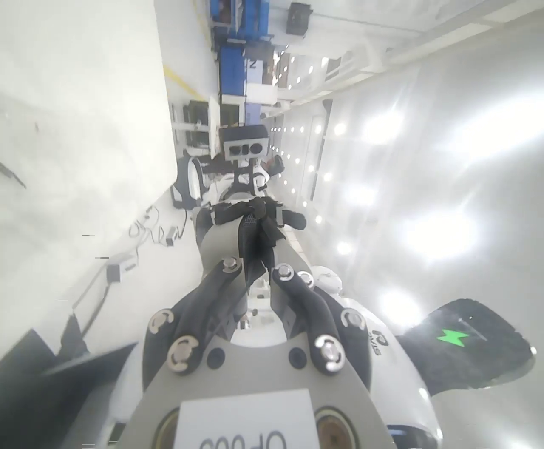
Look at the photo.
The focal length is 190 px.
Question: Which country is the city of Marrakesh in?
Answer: Morocco

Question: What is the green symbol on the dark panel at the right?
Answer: A lightning bolt

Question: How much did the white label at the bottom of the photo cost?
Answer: Can't tell from the photo

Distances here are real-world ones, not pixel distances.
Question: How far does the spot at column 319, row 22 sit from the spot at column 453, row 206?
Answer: 4.66 m.

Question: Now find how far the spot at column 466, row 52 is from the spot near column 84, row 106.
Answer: 5.04 m.

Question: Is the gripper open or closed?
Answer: The gripper looks closed, with its black fingertips together.

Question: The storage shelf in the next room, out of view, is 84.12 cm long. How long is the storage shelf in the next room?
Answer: The storage shelf in the next room is 84.12 cm long.

